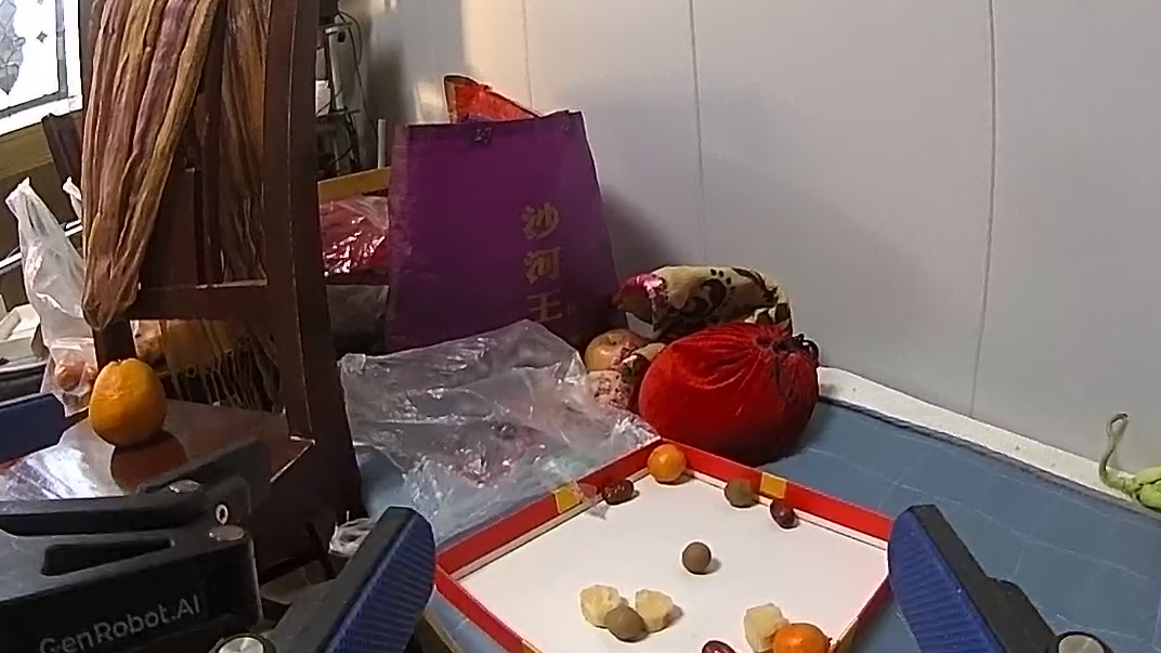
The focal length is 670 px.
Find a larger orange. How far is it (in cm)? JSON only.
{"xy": [125, 410], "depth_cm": 48.0}
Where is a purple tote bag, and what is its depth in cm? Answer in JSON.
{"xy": [497, 235], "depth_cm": 68.3}
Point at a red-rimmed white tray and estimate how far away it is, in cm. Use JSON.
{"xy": [521, 572], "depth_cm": 47.6}
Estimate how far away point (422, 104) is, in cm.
140.2
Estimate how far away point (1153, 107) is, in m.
0.42
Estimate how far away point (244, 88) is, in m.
0.54
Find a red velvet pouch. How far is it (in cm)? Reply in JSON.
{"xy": [738, 391], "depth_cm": 60.9}
